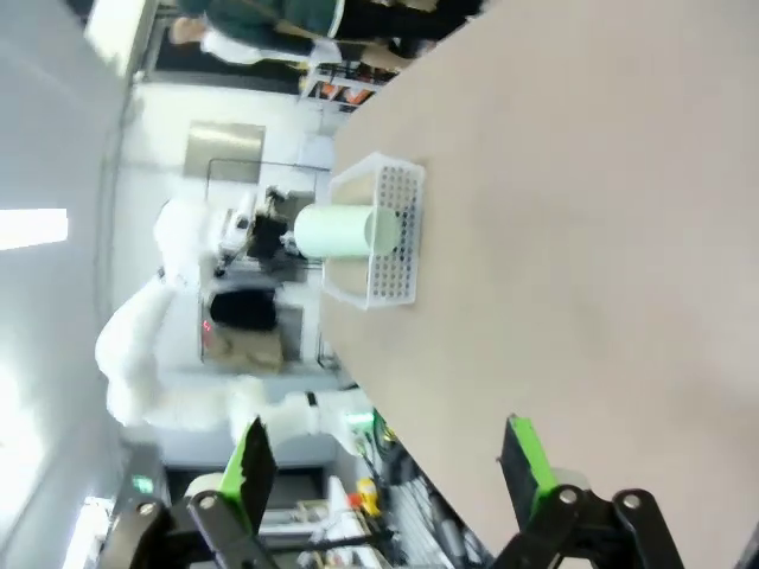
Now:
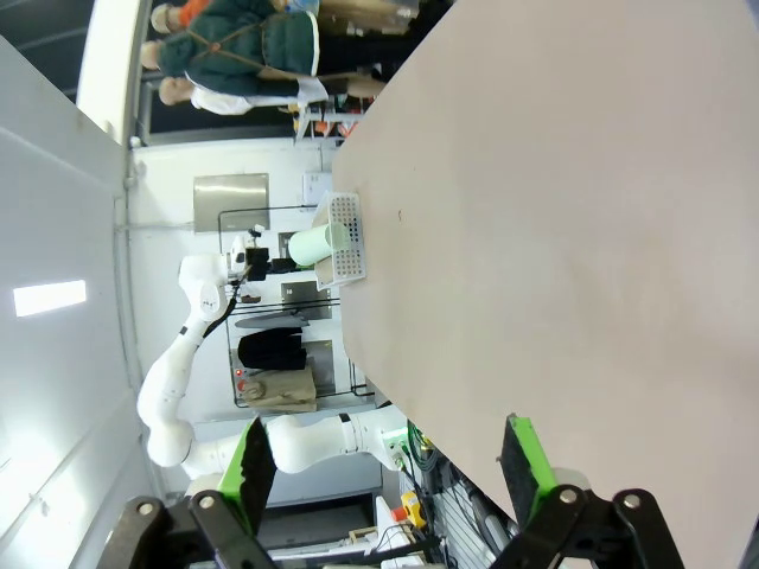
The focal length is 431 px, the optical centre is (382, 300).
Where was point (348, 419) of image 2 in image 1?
[314, 400]
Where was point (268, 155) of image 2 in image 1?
[269, 109]
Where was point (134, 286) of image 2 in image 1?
[115, 223]
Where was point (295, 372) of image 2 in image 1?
[263, 334]
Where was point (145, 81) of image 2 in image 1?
[158, 17]
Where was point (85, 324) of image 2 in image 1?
[61, 257]
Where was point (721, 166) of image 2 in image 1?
out of view
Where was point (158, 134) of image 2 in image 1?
[162, 71]
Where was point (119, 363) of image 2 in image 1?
[88, 300]
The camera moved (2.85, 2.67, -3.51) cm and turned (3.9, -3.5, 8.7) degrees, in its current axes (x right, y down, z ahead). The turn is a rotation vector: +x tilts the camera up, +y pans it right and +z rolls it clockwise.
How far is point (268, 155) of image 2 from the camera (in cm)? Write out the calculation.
Match in image 1: (269, 109)
Lens distortion: too large to triangulate
Estimated depth ≈ 406.5 cm
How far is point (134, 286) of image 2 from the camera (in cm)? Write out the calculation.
Match in image 1: (115, 223)
Lens distortion: too large to triangulate
Estimated depth ≈ 370.1 cm
